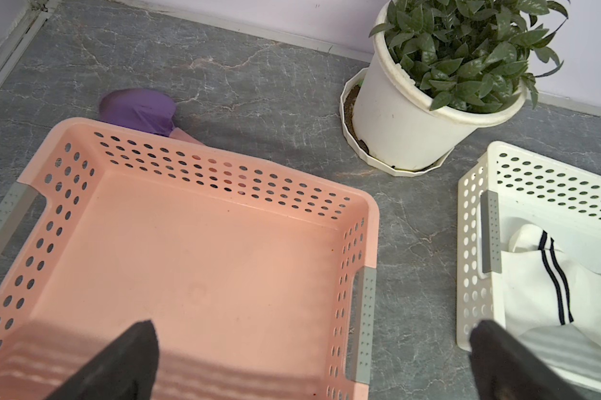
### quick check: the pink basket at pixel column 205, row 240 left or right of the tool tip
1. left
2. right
1

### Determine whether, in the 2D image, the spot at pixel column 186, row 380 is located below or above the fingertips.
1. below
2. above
1

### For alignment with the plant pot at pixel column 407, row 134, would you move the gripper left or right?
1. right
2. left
1

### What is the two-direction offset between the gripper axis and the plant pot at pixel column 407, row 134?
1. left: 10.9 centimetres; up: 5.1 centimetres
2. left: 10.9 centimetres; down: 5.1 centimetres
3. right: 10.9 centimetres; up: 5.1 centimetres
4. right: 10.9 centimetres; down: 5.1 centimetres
4

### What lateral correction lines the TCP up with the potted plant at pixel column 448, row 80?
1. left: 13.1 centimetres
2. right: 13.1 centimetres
2

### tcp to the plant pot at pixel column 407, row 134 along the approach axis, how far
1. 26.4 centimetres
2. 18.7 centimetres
1

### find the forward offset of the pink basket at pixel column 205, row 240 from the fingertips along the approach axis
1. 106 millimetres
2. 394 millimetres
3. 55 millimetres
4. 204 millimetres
4

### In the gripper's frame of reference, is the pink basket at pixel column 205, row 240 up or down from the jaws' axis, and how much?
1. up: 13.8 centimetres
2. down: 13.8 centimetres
2

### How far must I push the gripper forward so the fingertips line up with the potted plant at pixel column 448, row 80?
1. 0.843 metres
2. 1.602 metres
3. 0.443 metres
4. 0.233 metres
4

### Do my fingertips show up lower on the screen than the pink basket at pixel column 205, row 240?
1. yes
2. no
1

